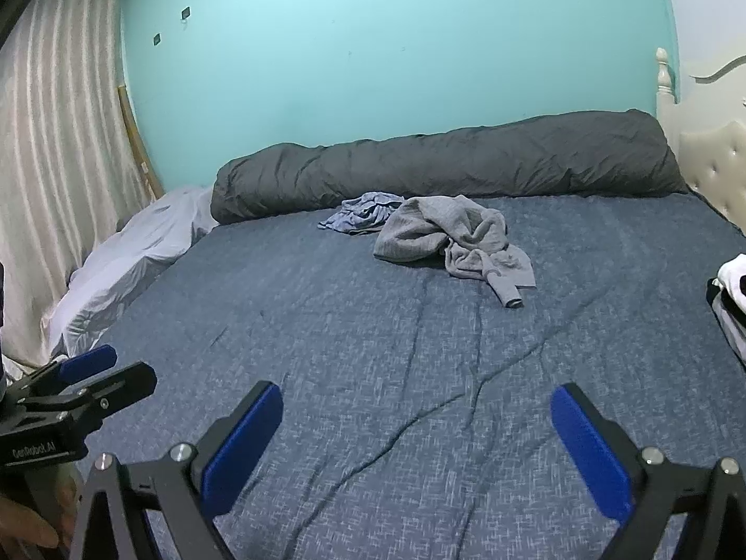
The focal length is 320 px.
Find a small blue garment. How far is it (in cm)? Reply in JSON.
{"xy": [366, 212], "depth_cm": 92.6}
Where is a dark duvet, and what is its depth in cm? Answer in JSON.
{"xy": [416, 480], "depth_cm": 35.5}
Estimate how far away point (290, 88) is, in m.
1.146
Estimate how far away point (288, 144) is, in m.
1.208
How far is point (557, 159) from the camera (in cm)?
90.7
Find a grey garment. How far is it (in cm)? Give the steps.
Location: (425, 226)
Opposite edges: (392, 215), (532, 270)
Size in the image = √((532 − 392)² + (270 − 215)²) = 150 px
Actual size ≈ 33.4 cm
Distance = focal length × actual size ÷ size in the image = 320 × 33.4 ÷ 150 = 71.3 cm
